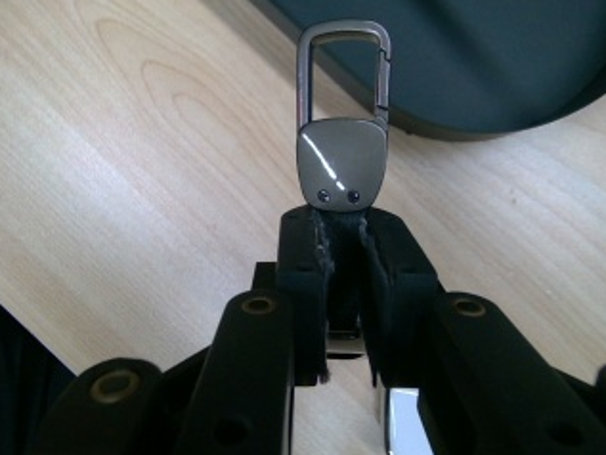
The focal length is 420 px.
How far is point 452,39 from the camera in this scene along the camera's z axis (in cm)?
19.3

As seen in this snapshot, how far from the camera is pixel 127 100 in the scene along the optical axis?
0.201 metres

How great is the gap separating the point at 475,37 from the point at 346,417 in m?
0.192

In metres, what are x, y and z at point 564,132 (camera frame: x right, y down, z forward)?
(0.123, -0.044, 0.193)

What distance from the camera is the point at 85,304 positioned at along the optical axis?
0.683 ft

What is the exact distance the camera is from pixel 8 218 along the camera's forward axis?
20.7cm

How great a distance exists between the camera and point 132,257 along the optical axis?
0.206m

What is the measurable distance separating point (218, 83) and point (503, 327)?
0.569 ft

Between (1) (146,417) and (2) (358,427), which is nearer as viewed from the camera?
(1) (146,417)

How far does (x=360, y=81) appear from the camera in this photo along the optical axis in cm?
18.1

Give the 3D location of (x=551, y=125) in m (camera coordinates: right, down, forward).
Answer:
(0.116, -0.048, 0.193)

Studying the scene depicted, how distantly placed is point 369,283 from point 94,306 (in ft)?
0.564

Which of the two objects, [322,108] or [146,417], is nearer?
[146,417]

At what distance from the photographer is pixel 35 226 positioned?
207 mm

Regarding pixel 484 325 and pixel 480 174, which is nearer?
pixel 484 325

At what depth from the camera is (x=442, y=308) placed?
72 millimetres

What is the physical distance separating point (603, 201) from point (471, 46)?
0.096 metres
